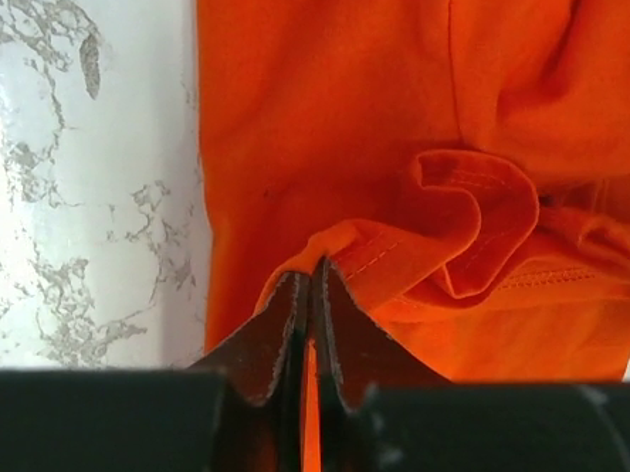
<question>Checking: how far is the spot at pixel [423, 29] from my camera right now?</question>
<answer>approximately 17.2 centimetres</answer>
<question>Determine the additional camera distance of the spot at pixel [610, 139] over the spot at pixel [222, 350].</question>
<answer>approximately 10.7 centimetres</answer>
<question>How distant is the spot at pixel [610, 139] from the spot at pixel [423, 29]?</question>
<answer>approximately 8.2 centimetres</answer>
<question>Is the spot at pixel [481, 169] farther from the camera than the spot at pixel [114, 461]? Yes or no?</question>
<answer>yes</answer>
